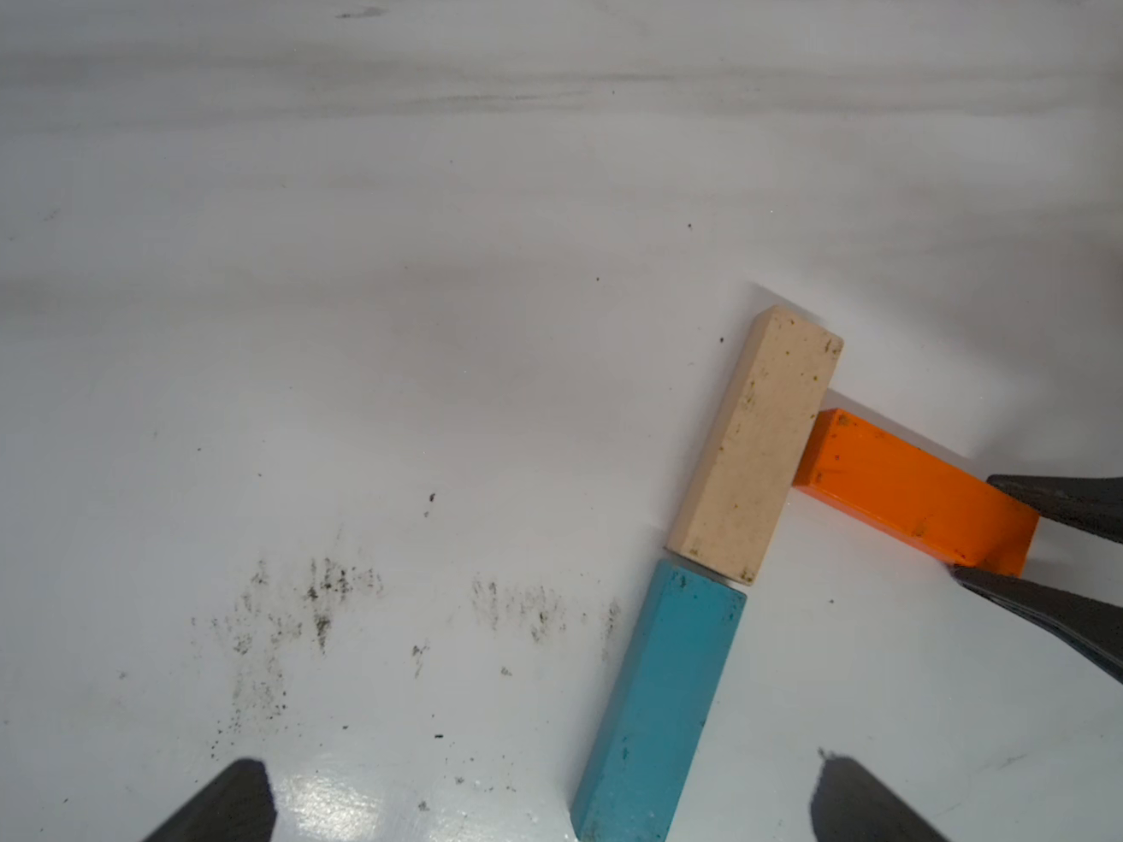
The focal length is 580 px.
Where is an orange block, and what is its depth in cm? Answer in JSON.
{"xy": [864, 469], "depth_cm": 20.0}
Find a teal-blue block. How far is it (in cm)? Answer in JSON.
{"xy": [641, 754], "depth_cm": 18.8}
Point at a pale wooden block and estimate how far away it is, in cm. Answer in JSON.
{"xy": [733, 505], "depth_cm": 19.5}
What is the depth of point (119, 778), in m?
0.18
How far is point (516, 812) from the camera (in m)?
0.20
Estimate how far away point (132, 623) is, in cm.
18.3
